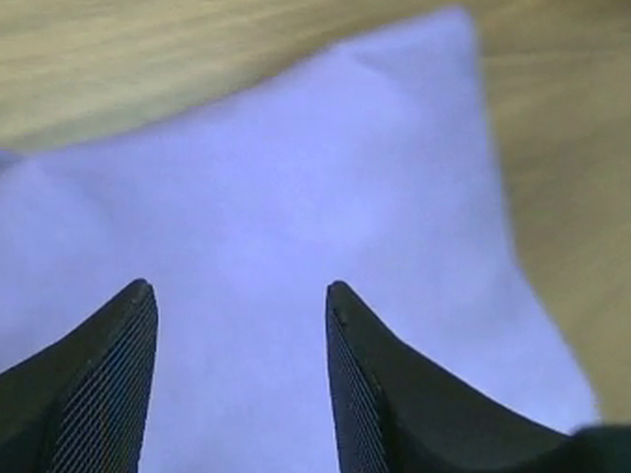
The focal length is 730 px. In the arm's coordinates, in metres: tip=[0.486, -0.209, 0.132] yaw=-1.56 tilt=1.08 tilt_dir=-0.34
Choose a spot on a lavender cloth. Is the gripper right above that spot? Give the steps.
Lavender cloth: pixel (350, 168)
Where the gripper would land: (85, 290)
Gap right in the image ≈ 0.107 m
Gap up in the image ≈ 0.047 m
Image right, in the arm's axes = (cos(yaw), sin(yaw)) = (cos(-1.56), sin(-1.56)) = (0.011, -1.000)
Image up, in the arm's axes = (-sin(yaw), cos(yaw)) = (1.000, 0.011)
Move = gap right × image right + gap up × image up = 0.107 × (0.011, -1.000) + 0.047 × (1.000, 0.011) = (0.048, -0.106) m
Target = tip + move = (0.486, -0.209) + (0.048, -0.106) = (0.534, -0.315) m
Length of the move = √(0.048² + (-0.106)²) = 0.116 m
Lined up (within 0.02 m)? 0.116 ≥ 0.02, so no
